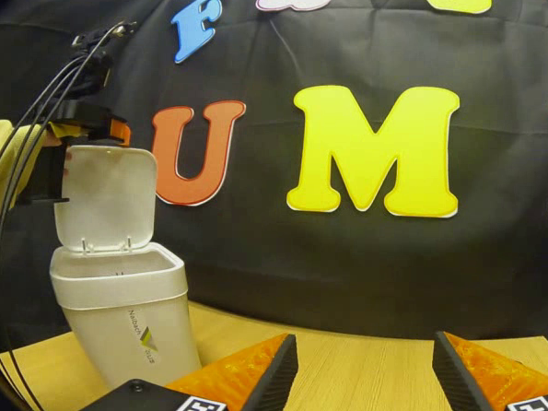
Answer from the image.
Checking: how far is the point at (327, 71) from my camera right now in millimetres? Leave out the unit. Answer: 648
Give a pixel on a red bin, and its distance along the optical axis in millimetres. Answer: No red bin visible.
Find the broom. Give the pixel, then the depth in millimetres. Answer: Can't see any broom.
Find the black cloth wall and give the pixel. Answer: (421, 275)
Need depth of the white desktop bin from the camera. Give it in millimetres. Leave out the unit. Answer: 369
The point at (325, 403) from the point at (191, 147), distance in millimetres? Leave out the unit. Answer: 776
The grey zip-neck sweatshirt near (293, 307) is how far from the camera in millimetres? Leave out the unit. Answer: No grey zip-neck sweatshirt in this image.
